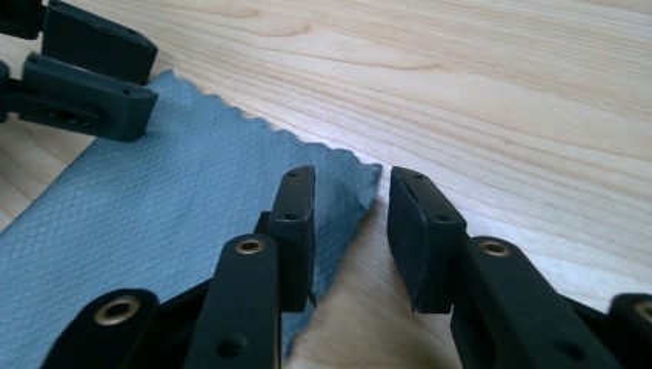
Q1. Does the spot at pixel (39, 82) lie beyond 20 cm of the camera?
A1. no

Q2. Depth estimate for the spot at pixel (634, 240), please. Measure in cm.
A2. 9.7 cm

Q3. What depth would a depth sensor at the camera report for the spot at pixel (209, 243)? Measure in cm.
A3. 11.9 cm

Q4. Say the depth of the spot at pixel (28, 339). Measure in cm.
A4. 11.4 cm

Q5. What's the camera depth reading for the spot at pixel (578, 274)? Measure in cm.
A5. 9.6 cm

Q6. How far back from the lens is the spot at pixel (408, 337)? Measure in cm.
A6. 9.6 cm

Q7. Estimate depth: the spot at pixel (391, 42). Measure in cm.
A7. 14.8 cm

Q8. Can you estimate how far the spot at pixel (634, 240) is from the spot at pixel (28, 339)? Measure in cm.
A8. 19.7 cm

